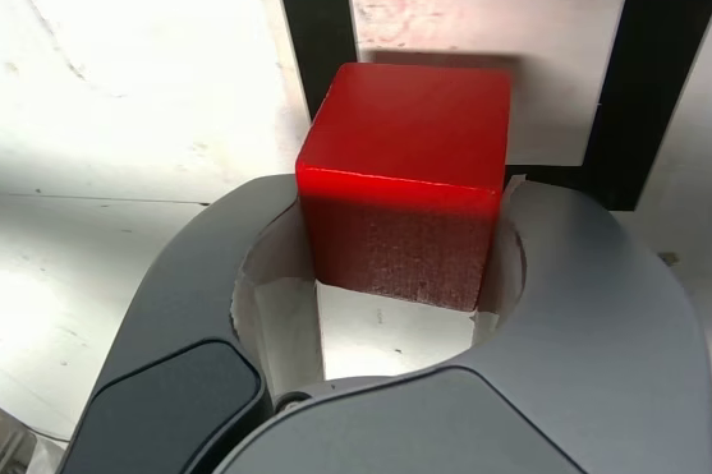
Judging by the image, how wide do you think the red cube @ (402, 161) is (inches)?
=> about 1.5 in
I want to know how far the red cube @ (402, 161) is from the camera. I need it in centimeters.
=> about 9.7 cm
